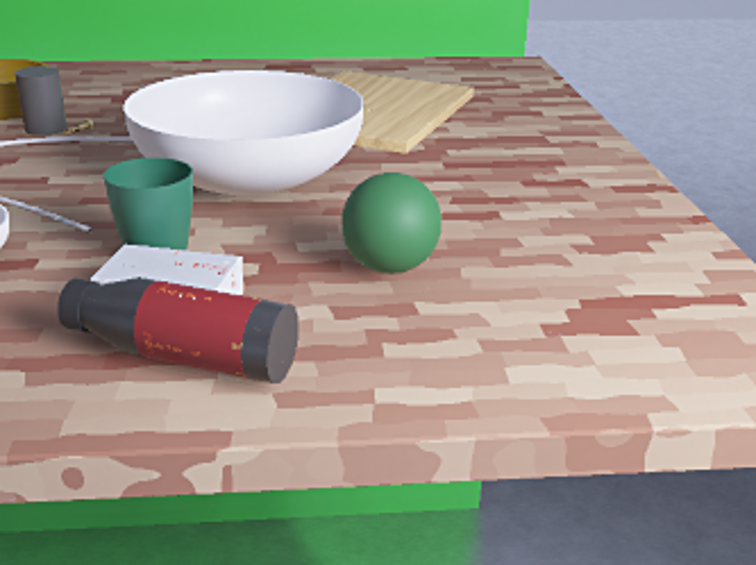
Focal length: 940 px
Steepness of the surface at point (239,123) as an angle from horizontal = 42 deg
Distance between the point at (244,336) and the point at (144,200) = 161 millimeters
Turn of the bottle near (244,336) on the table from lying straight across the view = 18 deg
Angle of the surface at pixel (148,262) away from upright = 90 deg
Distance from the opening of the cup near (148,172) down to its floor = 59 millimeters
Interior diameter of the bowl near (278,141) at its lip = 187 millimeters
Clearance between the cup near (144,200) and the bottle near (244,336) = 74 millimeters
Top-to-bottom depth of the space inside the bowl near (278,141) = 58 millimeters
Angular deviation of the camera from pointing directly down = 63 deg
